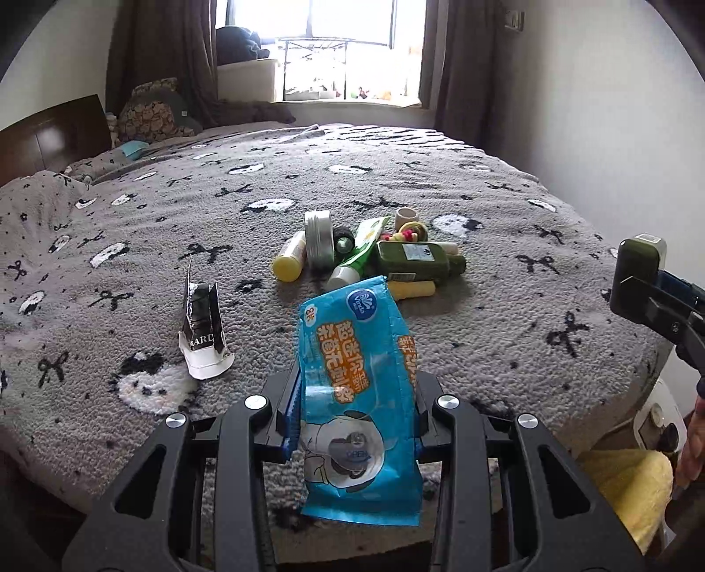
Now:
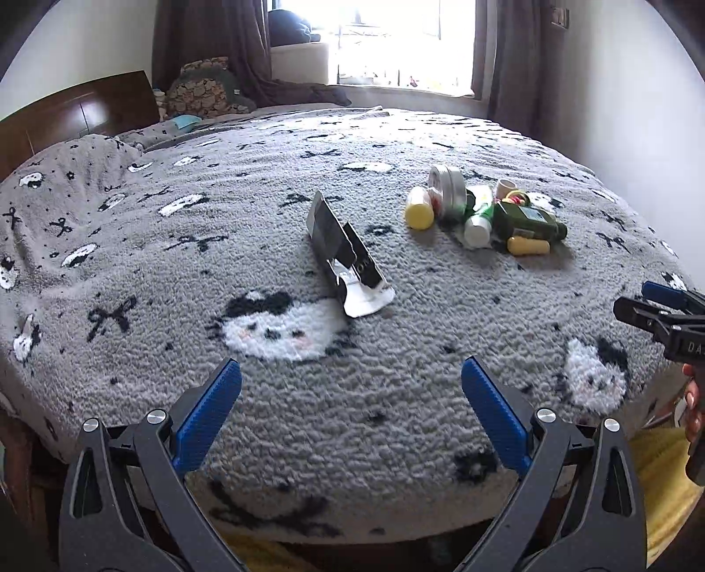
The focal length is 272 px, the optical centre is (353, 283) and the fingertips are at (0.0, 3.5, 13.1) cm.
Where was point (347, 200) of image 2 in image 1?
[235, 250]
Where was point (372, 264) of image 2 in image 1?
[218, 331]
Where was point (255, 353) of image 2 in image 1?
[135, 406]
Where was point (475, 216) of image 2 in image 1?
[343, 264]
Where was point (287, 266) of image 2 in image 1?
[165, 328]
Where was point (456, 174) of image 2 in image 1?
[323, 222]
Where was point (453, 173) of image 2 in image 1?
[320, 220]
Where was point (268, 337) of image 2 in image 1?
[143, 393]
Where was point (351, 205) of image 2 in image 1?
[235, 256]
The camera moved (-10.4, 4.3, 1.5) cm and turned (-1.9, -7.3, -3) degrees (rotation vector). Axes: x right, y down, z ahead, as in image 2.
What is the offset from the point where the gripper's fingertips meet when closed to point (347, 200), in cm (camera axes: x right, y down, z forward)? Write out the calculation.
In image 1: (235, 250)
Lens distortion: too large to triangulate
Estimated depth ~ 33.6 cm
Right of the camera ~ -0.7 cm
Down from the camera ~ -10.5 cm
From the fingertips = (right, down, depth) - fingertips = (-0.7, -10.5, 33.6) - (0.0, 3.5, 13.1) = (-0.7, -14.0, 20.5) cm
Would the fingertips close on that exact spot? no
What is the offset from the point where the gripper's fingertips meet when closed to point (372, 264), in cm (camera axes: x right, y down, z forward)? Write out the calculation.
In image 1: (218, 331)
Lens distortion: too large to triangulate
Estimated depth ~ 21.0 cm
Right of the camera = (x - centre x) * depth / focal length = (372 - 353) * 21.0 / 272 = 1.5 cm
Down from the camera = (y - centre y) * depth / focal length = (264 - 283) * 21.0 / 272 = -1.5 cm
From the fingertips = (right, down, depth) - fingertips = (1.5, -1.5, 21.0) - (0.0, 3.5, 13.1) = (1.5, -5.0, 7.9) cm
Would the fingertips close on that exact spot? no
